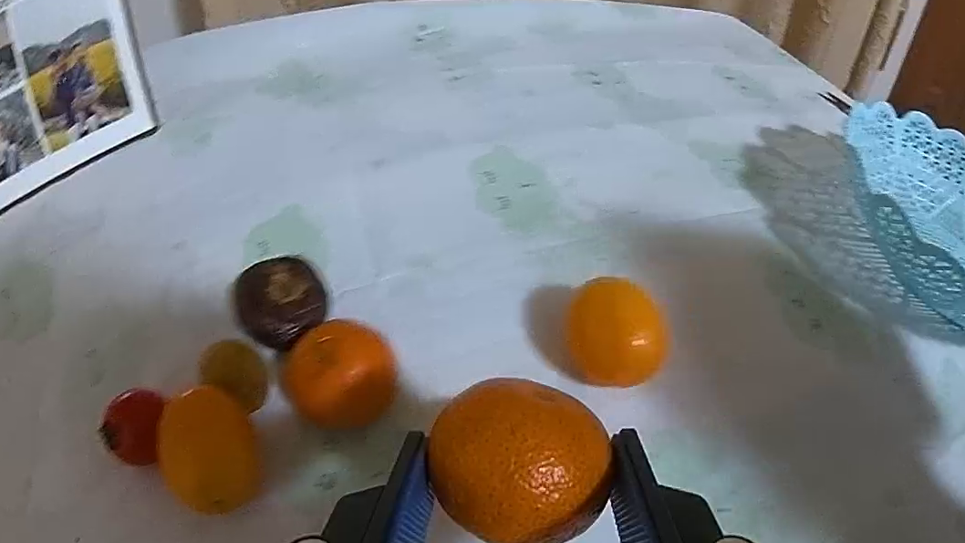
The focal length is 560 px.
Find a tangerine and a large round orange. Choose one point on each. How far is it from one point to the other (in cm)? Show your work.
Tangerine: at (616, 323), depth ≈ 20.0 cm
Large round orange: at (519, 459), depth ≈ 10.2 cm
Gap in the image plane ≈ 4.1 cm
Depth gap = 20.0 - 10.2 = 9.8 cm
Distance = √(gap in the image plane² + depth gap²) = √(4.1² + 9.8²) = 10.6 cm
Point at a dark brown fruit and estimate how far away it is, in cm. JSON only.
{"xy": [281, 298], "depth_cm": 20.2}
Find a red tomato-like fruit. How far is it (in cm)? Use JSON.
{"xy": [129, 422], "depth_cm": 15.5}
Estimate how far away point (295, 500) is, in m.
0.170
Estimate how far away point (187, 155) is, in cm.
29.3
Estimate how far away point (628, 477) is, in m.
0.100
